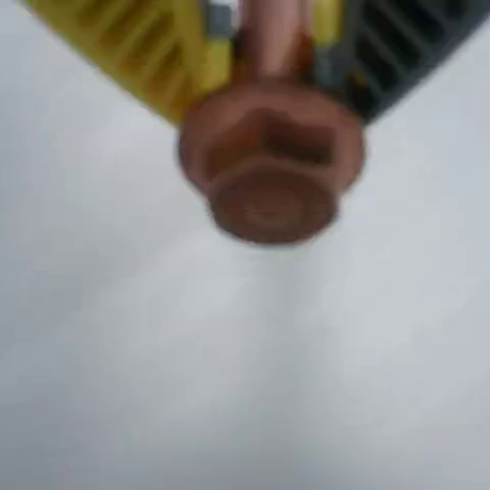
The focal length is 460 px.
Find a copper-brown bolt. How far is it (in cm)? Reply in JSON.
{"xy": [272, 150], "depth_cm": 6.7}
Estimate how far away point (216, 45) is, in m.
0.077
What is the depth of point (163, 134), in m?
0.157
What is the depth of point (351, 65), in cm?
7.7
